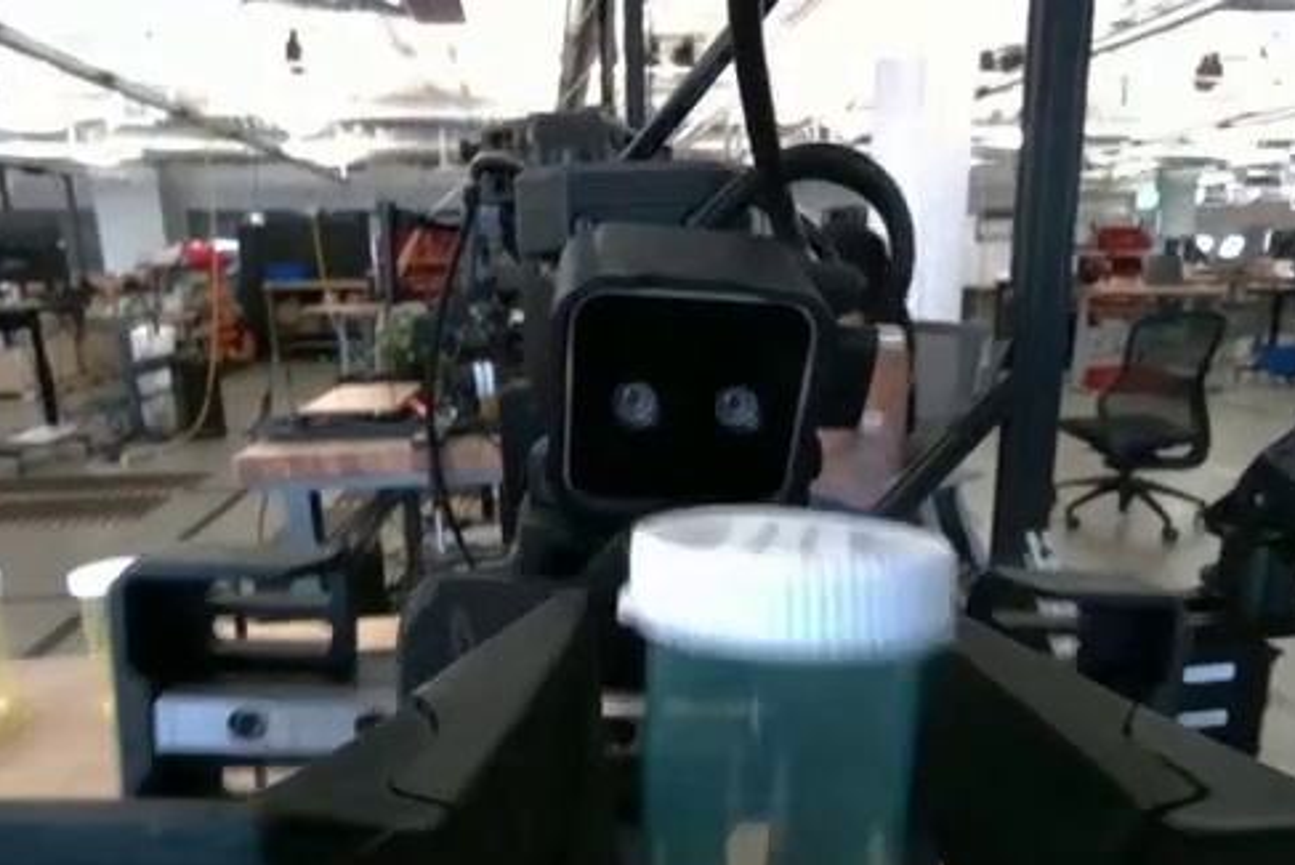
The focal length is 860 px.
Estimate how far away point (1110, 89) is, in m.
4.870
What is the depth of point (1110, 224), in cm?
517.8
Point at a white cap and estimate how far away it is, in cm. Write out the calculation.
Location: (769, 584)
Endpoints: (630, 572), (956, 599)
Size in pixels = √((956 - 630)² + (599 - 572)²) = 327 px
Physical size ≈ 3.3 cm
Depth = focal length × physical size / size in pixels = 860 × 3.3 / 327 = 8.7 cm
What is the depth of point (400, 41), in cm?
501.8
